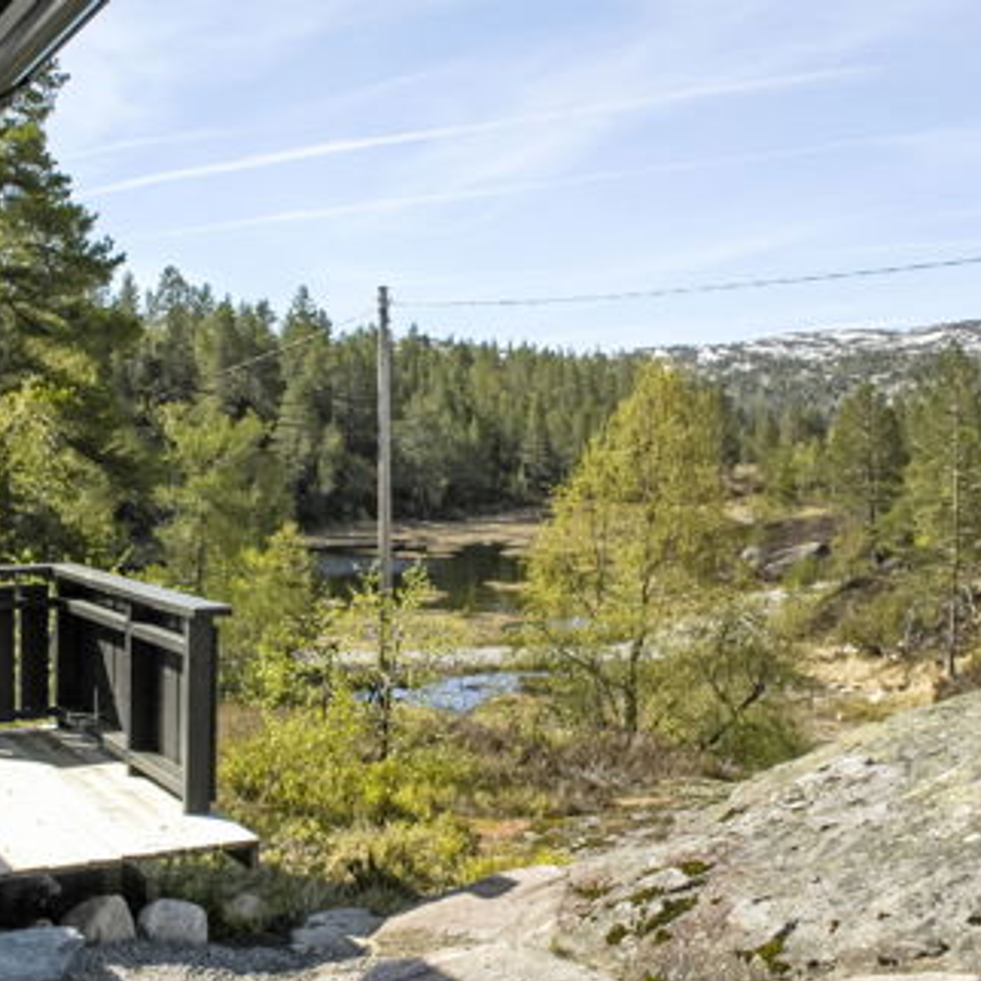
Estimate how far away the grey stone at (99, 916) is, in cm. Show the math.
Endpoints: (62, 920), (134, 920)
True size ≈ 28.2 cm
Size in the image = 134 - 62 = 72 px
Focal length ≈ 1160 px
Distance from the camera = focal length * true size / size in the image = 1160 * 28.2 / 72 = 454.3 cm
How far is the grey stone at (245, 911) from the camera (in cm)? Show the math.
Endpoints: (221, 910), (269, 910)
True size ≈ 19.6 cm
Size in the image = 269 - 221 = 48 px
Distance from the camera = focal length * true size / size in the image = 1160 * 19.6 / 48 = 473.7 cm
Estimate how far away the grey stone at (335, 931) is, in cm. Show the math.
Endpoints: (291, 934), (378, 927)
True size ≈ 35.1 cm
Size in the image = sqrt((378 - 291)^2 + (934 - 927)^2) = 87 px
Distance from the camera = focal length * true size / size in the image = 1160 * 35.1 / 87 = 468.0 cm
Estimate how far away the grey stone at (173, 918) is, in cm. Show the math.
Endpoints: (138, 918), (209, 924)
True size ≈ 28.0 cm
Size in the image = sqrt((209 - 138)^2 + (924 - 918)^2) = 71 px
Distance from the camera = focal length * true size / size in the image = 1160 * 28.0 / 71 = 457.5 cm
